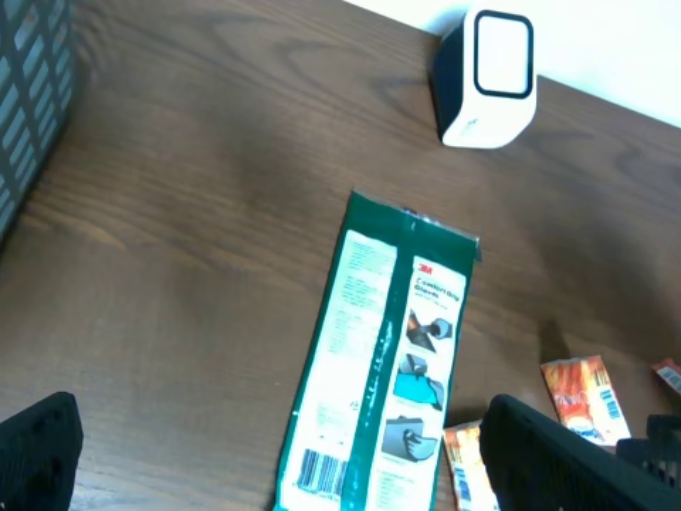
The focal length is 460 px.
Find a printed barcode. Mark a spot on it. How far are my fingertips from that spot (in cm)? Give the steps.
Where the fingertips would meet: pixel (275, 420), depth ≈ 9.5 cm
Printed barcode: pixel (321, 480), depth ≈ 36.2 cm
Ahead = object depth - fingertip depth = 36.2 - 9.5 = 26.7 cm
Right of the fingertips ≈ 3.4 cm
Down from the fingertips ≈ 14.3 cm
Straight-line distance = √(ahead² + right² + down²) = √(26.7² + 3.4² + 14.3²) = 30.5 cm
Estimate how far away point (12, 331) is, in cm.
35.0
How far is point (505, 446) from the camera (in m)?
0.087
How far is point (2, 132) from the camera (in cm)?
27.7
